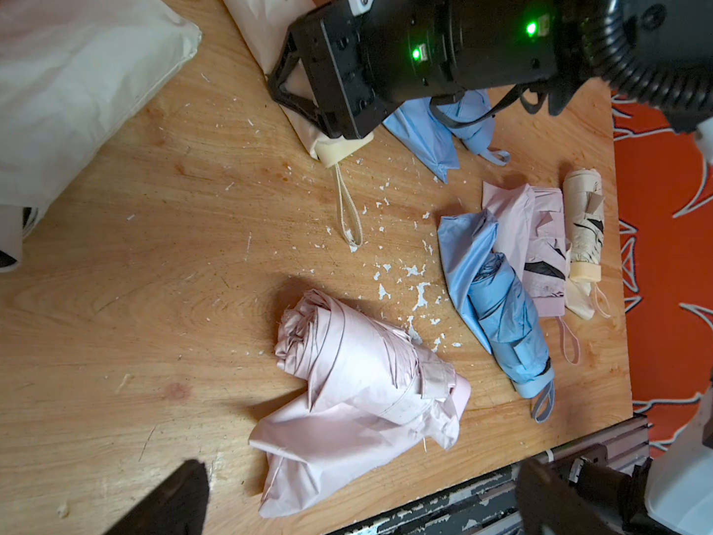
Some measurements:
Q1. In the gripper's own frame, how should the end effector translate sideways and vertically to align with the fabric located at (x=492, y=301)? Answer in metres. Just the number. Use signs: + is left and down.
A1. (-0.138, 0.083)

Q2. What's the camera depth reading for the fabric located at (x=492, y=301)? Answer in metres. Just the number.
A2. 0.351

